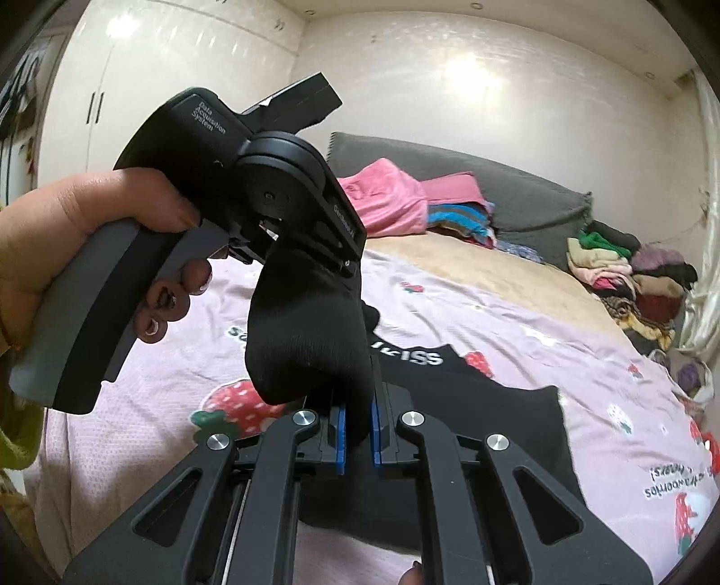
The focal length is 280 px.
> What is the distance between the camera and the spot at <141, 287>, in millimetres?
81
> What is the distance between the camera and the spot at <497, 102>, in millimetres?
1619
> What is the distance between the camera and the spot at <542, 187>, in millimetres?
1576
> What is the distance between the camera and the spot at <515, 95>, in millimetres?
1536
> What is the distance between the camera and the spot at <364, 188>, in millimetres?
1311
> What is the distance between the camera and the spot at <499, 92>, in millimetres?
1586
